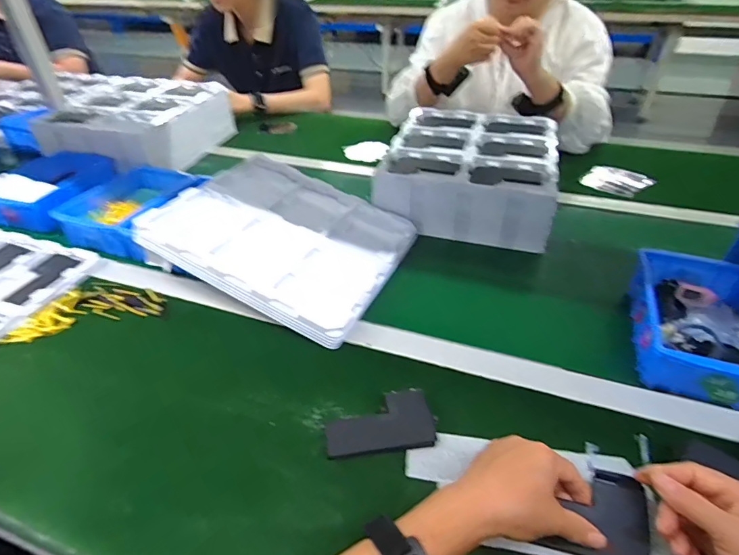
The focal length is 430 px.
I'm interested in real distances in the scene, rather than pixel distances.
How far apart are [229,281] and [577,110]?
36.80 inches

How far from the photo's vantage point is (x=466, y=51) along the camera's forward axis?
928 mm

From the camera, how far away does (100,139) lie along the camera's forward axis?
843 mm

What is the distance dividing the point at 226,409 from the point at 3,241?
22.10 inches

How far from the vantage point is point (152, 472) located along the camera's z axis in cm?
40.4

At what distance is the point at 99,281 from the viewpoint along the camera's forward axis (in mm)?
627

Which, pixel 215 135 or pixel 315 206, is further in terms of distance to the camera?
pixel 215 135

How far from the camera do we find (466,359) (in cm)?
51.9

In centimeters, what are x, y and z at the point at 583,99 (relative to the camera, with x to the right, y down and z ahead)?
(49.8, -41.5, 102.8)

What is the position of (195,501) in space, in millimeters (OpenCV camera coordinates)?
(-156, 201, 385)

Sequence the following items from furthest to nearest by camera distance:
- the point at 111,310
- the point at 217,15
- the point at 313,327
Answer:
the point at 217,15, the point at 111,310, the point at 313,327

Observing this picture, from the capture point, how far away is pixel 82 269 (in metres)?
0.651

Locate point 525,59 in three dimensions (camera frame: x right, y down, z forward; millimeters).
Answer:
(331, -463, 932)

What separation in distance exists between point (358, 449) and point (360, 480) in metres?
0.032

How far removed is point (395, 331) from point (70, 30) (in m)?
1.689

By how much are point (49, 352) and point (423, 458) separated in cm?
47.1

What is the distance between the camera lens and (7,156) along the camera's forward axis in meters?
1.042

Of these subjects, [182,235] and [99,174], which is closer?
[182,235]

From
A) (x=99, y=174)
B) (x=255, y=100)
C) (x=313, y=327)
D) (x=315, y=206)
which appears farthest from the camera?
(x=255, y=100)

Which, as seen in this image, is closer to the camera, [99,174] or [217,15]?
[99,174]

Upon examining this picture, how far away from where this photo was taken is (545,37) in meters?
1.122

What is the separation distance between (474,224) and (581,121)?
0.564 metres

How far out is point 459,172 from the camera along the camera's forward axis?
2.350ft
